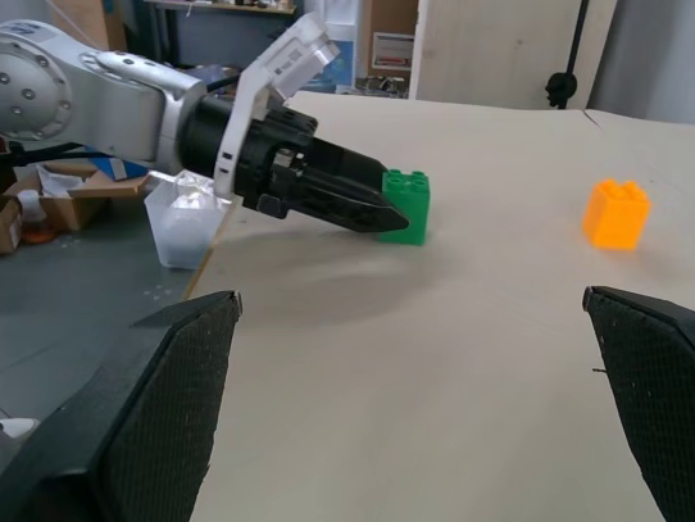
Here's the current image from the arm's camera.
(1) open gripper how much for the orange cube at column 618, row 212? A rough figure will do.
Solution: 4 cm
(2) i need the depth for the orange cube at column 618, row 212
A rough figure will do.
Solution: 34 cm
